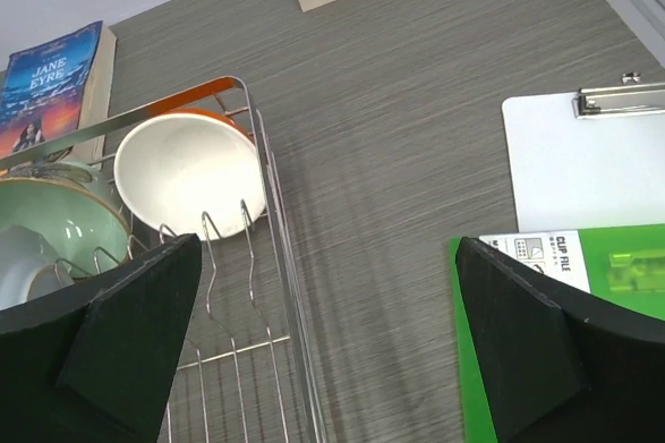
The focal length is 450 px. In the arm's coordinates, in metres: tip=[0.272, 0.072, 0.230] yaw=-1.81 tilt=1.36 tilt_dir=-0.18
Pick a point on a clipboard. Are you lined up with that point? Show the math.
Clipboard: at (598, 163)
Spot straight below the gripper: (410, 347)
Error right in the picture ≈ 0.164 m
Error up in the picture ≈ 0.137 m
Picture right, in the arm's axes = (cos(yaw), sin(yaw)) = (cos(-1.81), sin(-1.81)) = (-0.237, -0.972)
Picture up, in the arm's axes = (-sin(yaw), cos(yaw)) = (0.972, -0.237)
Move = error right * picture right + error up * picture up = 0.164 * (-0.237, -0.972) + 0.137 * (0.972, -0.237) = (0.094, -0.192) m
Target = tip + move = (0.272, 0.072) + (0.094, -0.192) = (0.366, -0.120) m
Length of the move = sqrt(0.094^2 + (-0.192)^2) = 0.214 m
Lined up (within 0.02 m)? 0.214 >= 0.02, so no
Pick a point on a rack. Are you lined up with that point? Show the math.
Rack: at (282, 264)
Spot straight below the gripper: (410, 347)
Error right in the picture ≈ -0.061 m
Error up in the picture ≈ 0.036 m
Picture right, in the arm's axes = (cos(yaw), sin(yaw)) = (cos(-1.81), sin(-1.81)) = (-0.237, -0.972)
Picture up, in the arm's axes = (-sin(yaw), cos(yaw)) = (0.972, -0.237)
Move = error right * picture right + error up * picture up = -0.061 * (-0.237, -0.972) + 0.036 * (0.972, -0.237) = (0.049, 0.051) m
Target = tip + move = (0.272, 0.072) + (0.049, 0.051) = (0.321, 0.123) m
Length of the move = sqrt(0.049^2 + 0.051^2) = 0.071 m
Lined up (within 0.02 m)? 0.071 >= 0.02, so no
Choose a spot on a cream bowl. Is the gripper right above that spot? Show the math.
Cream bowl: at (186, 175)
Spot straight below the gripper: (410, 347)
Error right in the picture ≈ -0.156 m
Error up in the picture ≈ 0.124 m
Picture right, in the arm's axes = (cos(yaw), sin(yaw)) = (cos(-1.81), sin(-1.81)) = (-0.237, -0.972)
Picture up, in the arm's axes = (-sin(yaw), cos(yaw)) = (0.972, -0.237)
Move = error right * picture right + error up * picture up = -0.156 * (-0.237, -0.972) + 0.124 * (0.972, -0.237) = (0.158, 0.122) m
Target = tip + move = (0.272, 0.072) + (0.158, 0.122) = (0.430, 0.194) m
Length of the move = sqrt(0.158^2 + 0.122^2) = 0.200 m
Lined up (within 0.02 m)? 0.200 >= 0.02, so no
